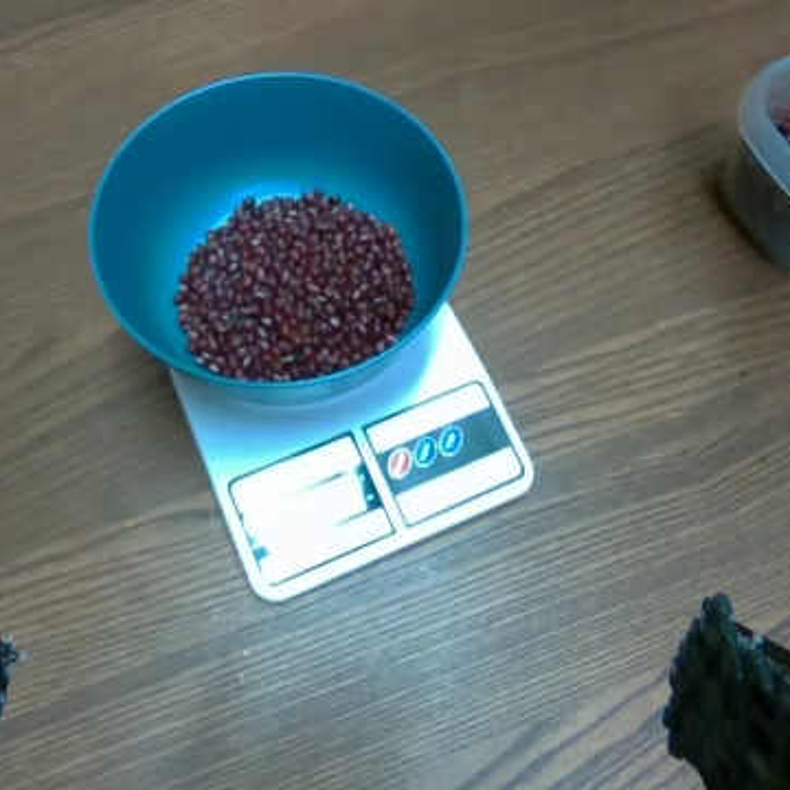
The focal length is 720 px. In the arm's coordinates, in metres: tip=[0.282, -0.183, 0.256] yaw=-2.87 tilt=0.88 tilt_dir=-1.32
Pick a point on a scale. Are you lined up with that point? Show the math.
Scale: at (371, 475)
Spot straight below the gripper: (335, 698)
Offset right in the picture ≈ 0.016 m
Offset up in the picture ≈ 0.103 m
Picture right, in the arm's axes = (cos(yaw), sin(yaw)) = (cos(-2.87), sin(-2.87)) = (-0.963, -0.268)
Picture up, in the arm's axes = (-sin(yaw), cos(yaw)) = (0.268, -0.963)
Move = offset right * picture right + offset up * picture up = 0.016 * (-0.963, -0.268) + 0.103 * (0.268, -0.963) = (0.012, -0.103) m
New position = tip + move = (0.282, -0.183) + (0.012, -0.103) = (0.294, -0.286) m
Length of the move = sqrt(0.012^2 + (-0.103)^2) = 0.104 m
Lined up (within 0.02 m)? 0.104 >= 0.02, so no
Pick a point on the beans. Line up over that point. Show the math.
Beans: at (295, 286)
Spot straight below the gripper: (335, 698)
Offset right in the picture ≈ -0.025 m
Offset up in the picture ≈ 0.193 m
Picture right, in the arm's axes = (cos(yaw), sin(yaw)) = (cos(-2.87), sin(-2.87)) = (-0.963, -0.268)
Picture up, in the arm's axes = (-sin(yaw), cos(yaw)) = (0.268, -0.963)
Move = offset right * picture right + offset up * picture up = -0.025 * (-0.963, -0.268) + 0.193 * (0.268, -0.963) = (0.076, -0.179) m
New position = tip + move = (0.282, -0.183) + (0.076, -0.179) = (0.358, -0.362) m
Length of the move = sqrt(0.076^2 + (-0.179)^2) = 0.194 m
Lined up to begin with (within 0.02 m)? 0.194 >= 0.02, so no
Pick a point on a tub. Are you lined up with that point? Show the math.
Tub: at (788, 220)
Spot straight below the gripper: (335, 698)
Offset right in the picture ≈ 0.244 m
Offset up in the picture ≈ 0.243 m
Picture right, in the arm's axes = (cos(yaw), sin(yaw)) = (cos(-2.87), sin(-2.87)) = (-0.963, -0.268)
Picture up, in the arm's axes = (-sin(yaw), cos(yaw)) = (0.268, -0.963)
Move = offset right * picture right + offset up * picture up = 0.244 * (-0.963, -0.268) + 0.243 * (0.268, -0.963) = (-0.170, -0.299) m
New position = tip + move = (0.282, -0.183) + (-0.170, -0.299) = (0.112, -0.482) m
Length of the move = sqrt((-0.170)^2 + (-0.299)^2) = 0.344 m
Lined up (within 0.02 m)? 0.344 >= 0.02, so no
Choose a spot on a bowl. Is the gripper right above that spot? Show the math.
Bowl: at (152, 178)
Spot straight below the gripper: (335, 698)
Offset right in the picture ≈ -0.095 m
Offset up in the picture ≈ 0.231 m
Picture right, in the arm's axes = (cos(yaw), sin(yaw)) = (cos(-2.87), sin(-2.87)) = (-0.963, -0.268)
Picture up, in the arm's axes = (-sin(yaw), cos(yaw)) = (0.268, -0.963)
Move = offset right * picture right + offset up * picture up = -0.095 * (-0.963, -0.268) + 0.231 * (0.268, -0.963) = (0.153, -0.197) m
New position = tip + move = (0.282, -0.183) + (0.153, -0.197) = (0.435, -0.380) m
Length of the move = sqrt(0.153^2 + (-0.197)^2) = 0.249 m
Lined up (within 0.02 m)? 0.249 >= 0.02, so no
